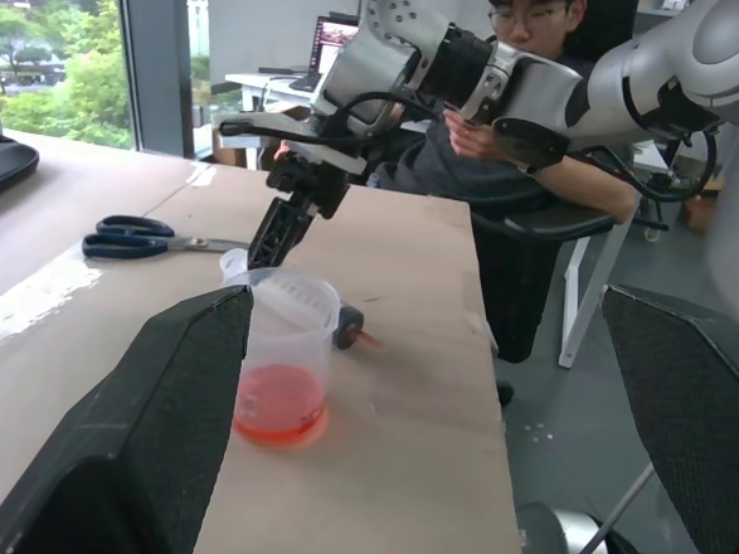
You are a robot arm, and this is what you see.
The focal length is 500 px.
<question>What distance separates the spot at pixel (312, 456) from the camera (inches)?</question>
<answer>11.6 inches</answer>
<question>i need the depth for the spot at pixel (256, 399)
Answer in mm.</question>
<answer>290 millimeters</answer>
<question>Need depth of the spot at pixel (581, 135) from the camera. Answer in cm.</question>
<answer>35.5 centimeters</answer>
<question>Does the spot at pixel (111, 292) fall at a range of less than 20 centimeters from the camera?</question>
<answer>no</answer>
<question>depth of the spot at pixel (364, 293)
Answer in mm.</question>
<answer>452 millimeters</answer>
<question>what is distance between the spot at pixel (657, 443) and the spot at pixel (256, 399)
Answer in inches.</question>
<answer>9.5 inches</answer>
